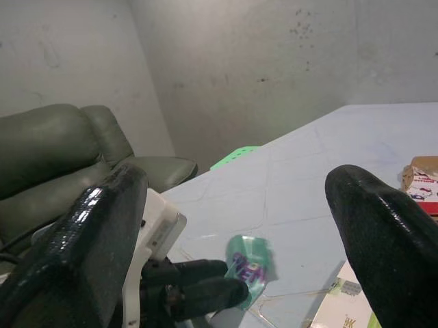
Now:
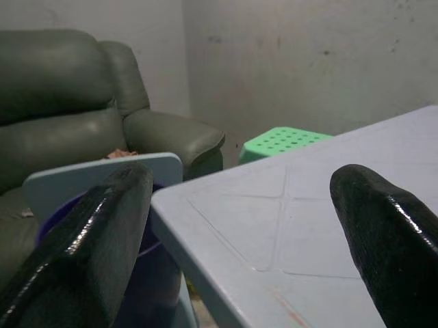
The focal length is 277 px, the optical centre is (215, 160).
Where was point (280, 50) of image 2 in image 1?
[228, 84]
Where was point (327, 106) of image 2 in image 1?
[274, 122]
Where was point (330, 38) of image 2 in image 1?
[261, 69]
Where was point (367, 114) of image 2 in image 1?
[304, 122]
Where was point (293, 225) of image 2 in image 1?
[201, 212]
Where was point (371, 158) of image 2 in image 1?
[274, 159]
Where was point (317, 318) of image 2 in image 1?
[197, 253]
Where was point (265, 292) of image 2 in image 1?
[173, 249]
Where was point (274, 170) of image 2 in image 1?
[202, 182]
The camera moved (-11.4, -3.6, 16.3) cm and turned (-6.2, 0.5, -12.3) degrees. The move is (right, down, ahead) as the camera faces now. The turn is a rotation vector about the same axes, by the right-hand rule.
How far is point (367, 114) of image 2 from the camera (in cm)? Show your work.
In image 1: (304, 122)
Lens distortion: small
Corrected for the turn = (304, 122) rotated by (6.2, -0.5, 12.3) degrees = (312, 111)
Disparity in x = 312 - 367 = -55 px
Pixels from centre = 312 - 215 = 97 px
Depth = (focal length × move right - pixels from centre × move ahead) / disparity = (277 × (-11.4) - 97 × 16.3) / (-55) = (-3157.8 - 1581.1) / (-55) = -4738.9 / (-55) = 86.2 cm
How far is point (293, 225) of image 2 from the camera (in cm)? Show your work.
In image 1: (201, 212)
Lens distortion: small
Corrected for the turn = (201, 212) rotated by (6.2, -0.5, 12.3) degrees = (191, 177)
Disparity in x = 191 - 293 = -102 px
Pixels from centre = 191 - 215 = -24 px
Depth = (focal length × move right - pixels from centre × move ahead) / disparity = (277 × (-11.4) - (-24) × 16.3) / (-102) = (-3157.8 - (-391.2)) / (-102) = -2766.6 / (-102) = 27.1 cm
